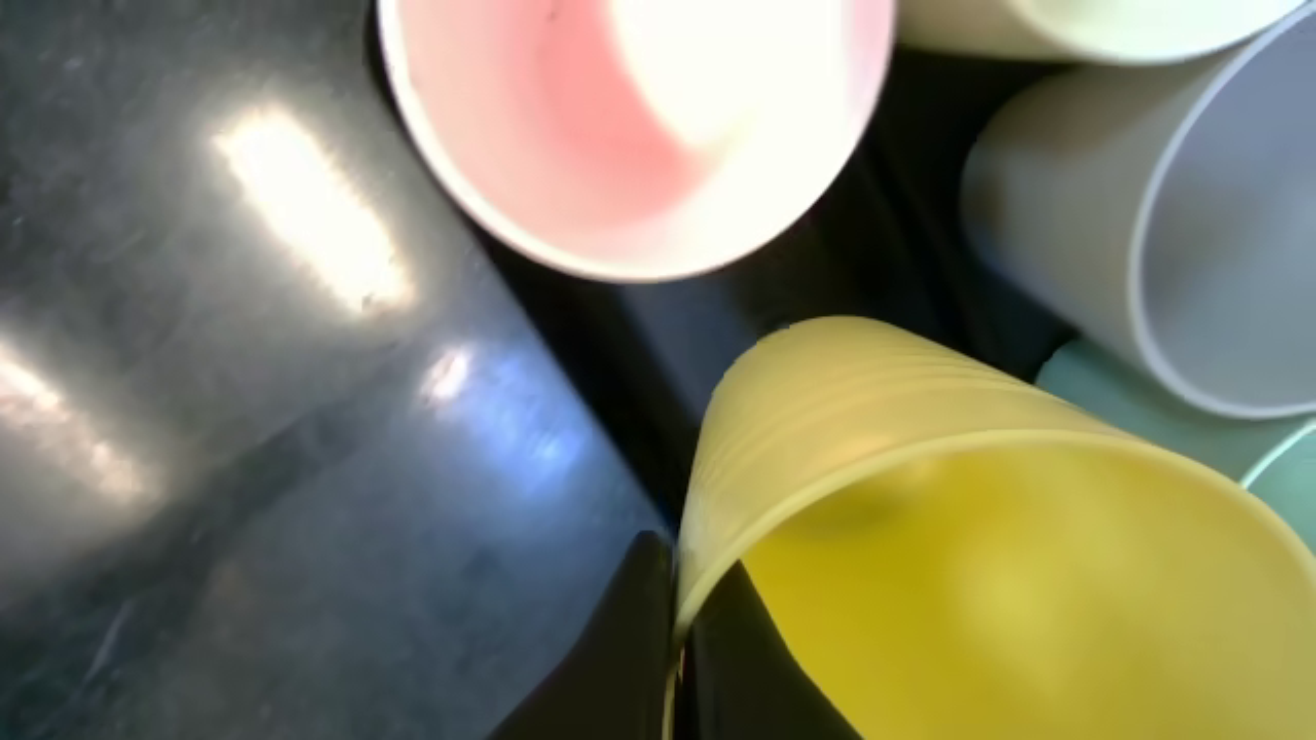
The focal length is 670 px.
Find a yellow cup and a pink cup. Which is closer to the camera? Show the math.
Yellow cup: at (1031, 582), depth ~ 12.2 cm
Pink cup: at (638, 126), depth ~ 18.1 cm
Comparison: 12.2 < 18.1
Answer: yellow cup
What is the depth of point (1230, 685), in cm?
9.1
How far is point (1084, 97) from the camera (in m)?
0.148
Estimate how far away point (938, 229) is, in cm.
19.9
